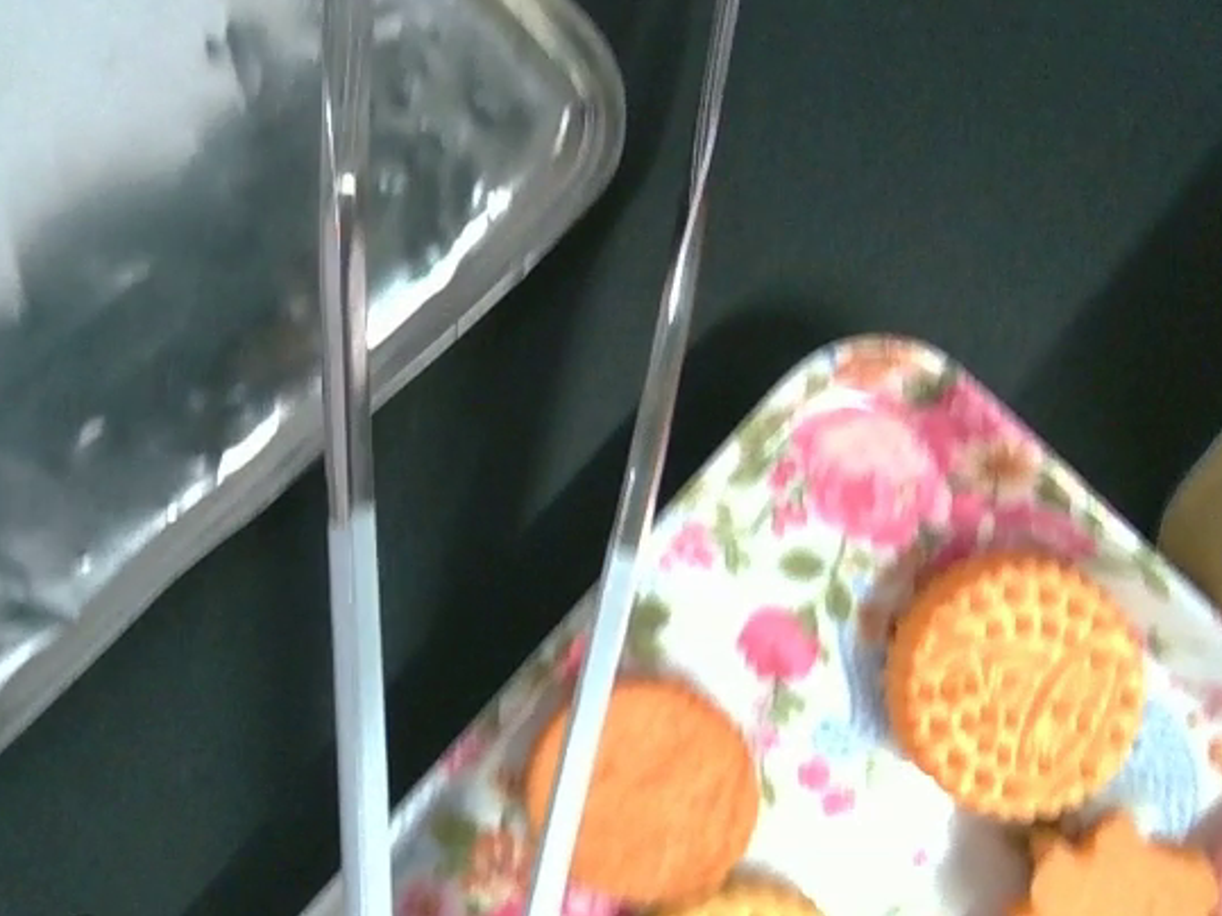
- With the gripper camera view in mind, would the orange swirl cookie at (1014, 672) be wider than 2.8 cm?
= yep
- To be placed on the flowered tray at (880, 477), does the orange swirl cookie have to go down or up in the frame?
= up
